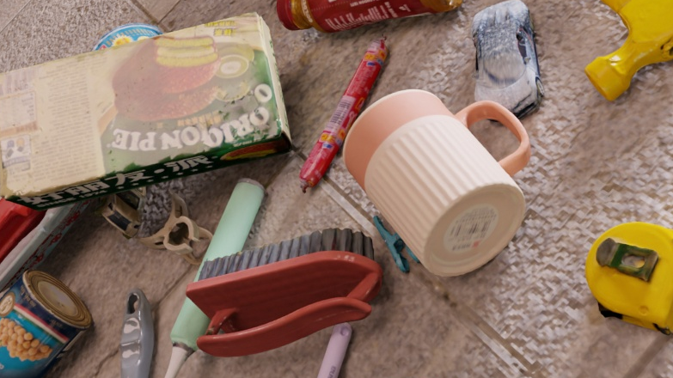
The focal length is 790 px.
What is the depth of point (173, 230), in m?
0.67
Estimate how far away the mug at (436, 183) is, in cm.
53.3
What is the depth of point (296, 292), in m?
0.53
